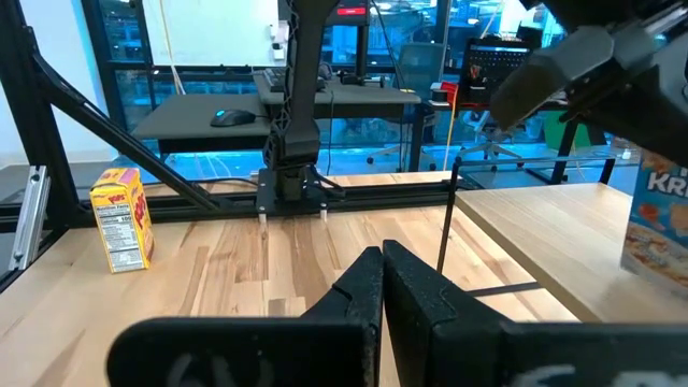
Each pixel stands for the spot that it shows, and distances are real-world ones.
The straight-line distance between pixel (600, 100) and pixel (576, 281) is 13.2 cm.
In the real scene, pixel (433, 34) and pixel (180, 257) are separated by 341.1 cm, point to point.
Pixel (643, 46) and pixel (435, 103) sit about 240.8 cm from each other.
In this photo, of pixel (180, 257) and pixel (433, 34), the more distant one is pixel (433, 34).
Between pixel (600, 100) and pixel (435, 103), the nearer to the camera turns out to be pixel (600, 100).
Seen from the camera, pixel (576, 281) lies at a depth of 24.3 cm.
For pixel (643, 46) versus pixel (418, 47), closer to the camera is pixel (643, 46).
